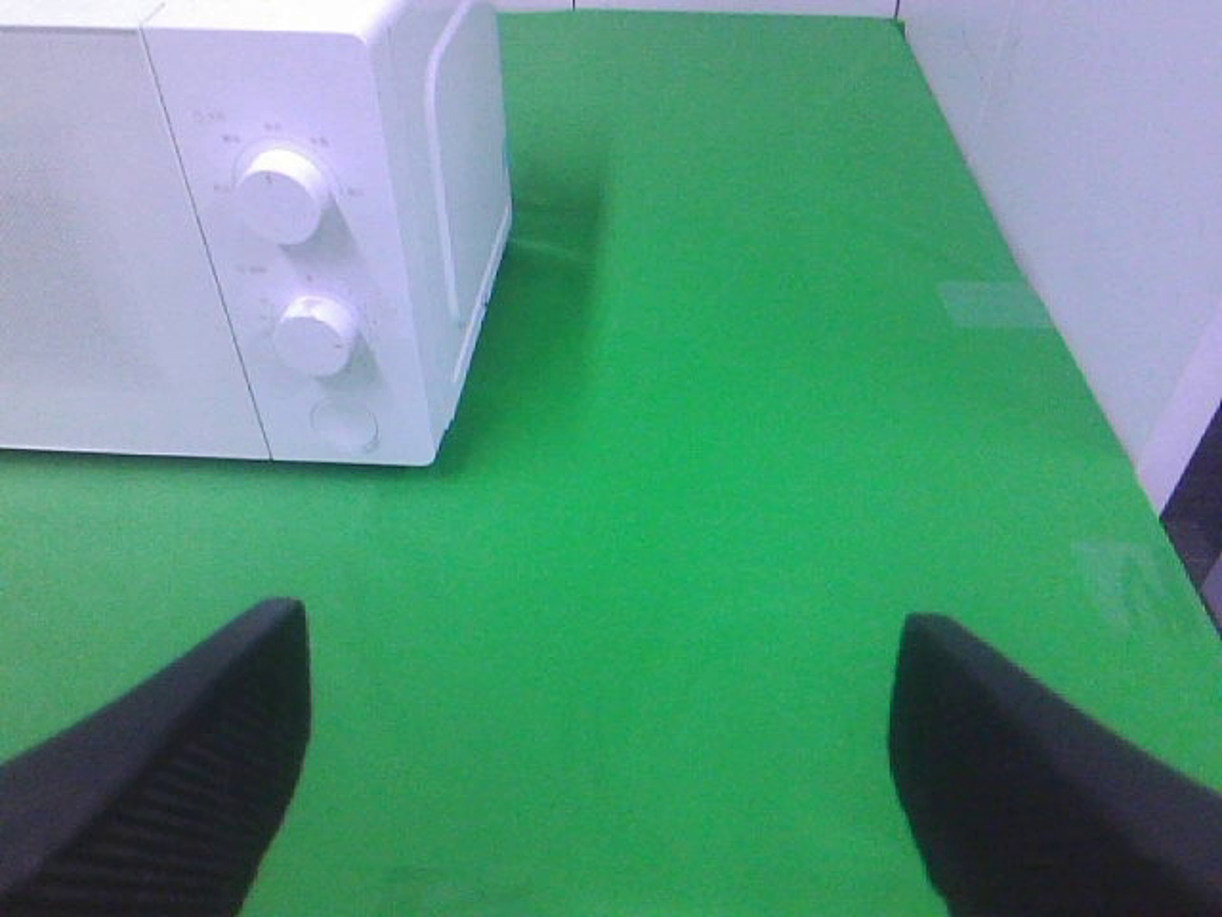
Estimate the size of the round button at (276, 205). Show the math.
Real size ~ 3.9 cm
Edge pixels: (262, 235), (302, 155)
Apparent size = sqrt((302 - 262)**2 + (235 - 155)**2) = 89 px
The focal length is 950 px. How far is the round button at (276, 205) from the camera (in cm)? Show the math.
Distance from the camera = focal length * real size / apparent size = 950 * 3.9 / 89 = 41.6 cm
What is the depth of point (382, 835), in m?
0.390
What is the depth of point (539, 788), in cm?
40.5
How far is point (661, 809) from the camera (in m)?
0.398
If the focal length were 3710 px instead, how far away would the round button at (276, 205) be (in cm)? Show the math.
Distance from the camera = focal length * real size / apparent size = 3710 * 3.9 / 89 = 162.6 cm
